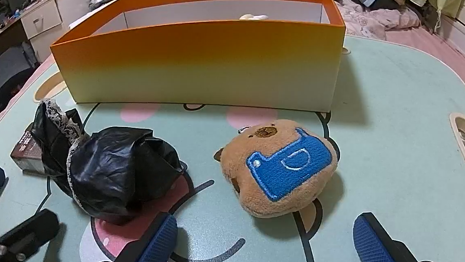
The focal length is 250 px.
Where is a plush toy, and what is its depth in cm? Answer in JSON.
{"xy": [277, 165], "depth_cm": 10.9}
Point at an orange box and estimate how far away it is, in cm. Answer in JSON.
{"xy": [182, 44], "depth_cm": 14.9}
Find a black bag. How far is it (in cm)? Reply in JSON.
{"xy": [121, 167], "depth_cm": 10.0}
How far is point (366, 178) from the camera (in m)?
0.140
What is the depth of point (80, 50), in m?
0.152
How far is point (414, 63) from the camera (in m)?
0.239
